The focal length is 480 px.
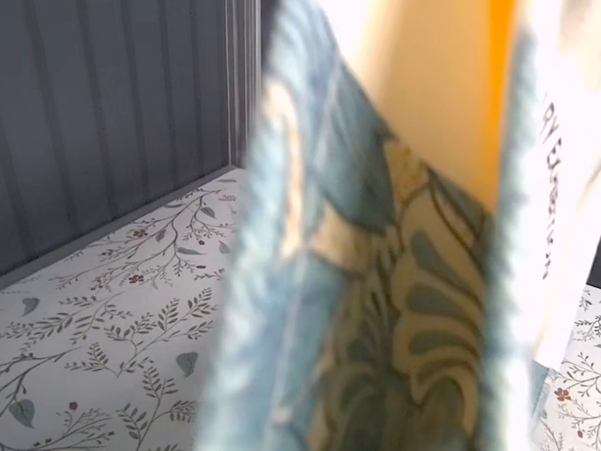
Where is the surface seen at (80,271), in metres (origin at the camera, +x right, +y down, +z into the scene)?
(-0.222, 0.052, 0.607)

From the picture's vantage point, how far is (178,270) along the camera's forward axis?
620mm

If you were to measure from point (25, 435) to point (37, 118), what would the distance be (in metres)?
0.32

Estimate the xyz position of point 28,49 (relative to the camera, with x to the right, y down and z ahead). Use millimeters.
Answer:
(-247, -154, 593)

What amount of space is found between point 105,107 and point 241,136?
0.26m

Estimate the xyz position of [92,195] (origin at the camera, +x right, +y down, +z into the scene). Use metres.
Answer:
(-0.237, -0.028, 0.699)

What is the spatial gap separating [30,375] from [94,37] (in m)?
0.35

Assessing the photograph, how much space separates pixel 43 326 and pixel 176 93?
1.186 feet

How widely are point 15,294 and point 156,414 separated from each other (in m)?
0.21

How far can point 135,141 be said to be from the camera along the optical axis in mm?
736

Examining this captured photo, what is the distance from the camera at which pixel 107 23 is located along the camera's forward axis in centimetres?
65.6

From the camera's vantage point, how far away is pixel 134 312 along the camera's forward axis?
555 mm

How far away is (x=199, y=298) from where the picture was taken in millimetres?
577

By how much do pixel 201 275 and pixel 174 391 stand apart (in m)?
0.17

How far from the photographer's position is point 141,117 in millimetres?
734

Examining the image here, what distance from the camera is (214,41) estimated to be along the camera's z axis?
81.0 cm

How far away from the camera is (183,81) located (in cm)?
77.9

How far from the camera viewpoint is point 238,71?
85.9cm
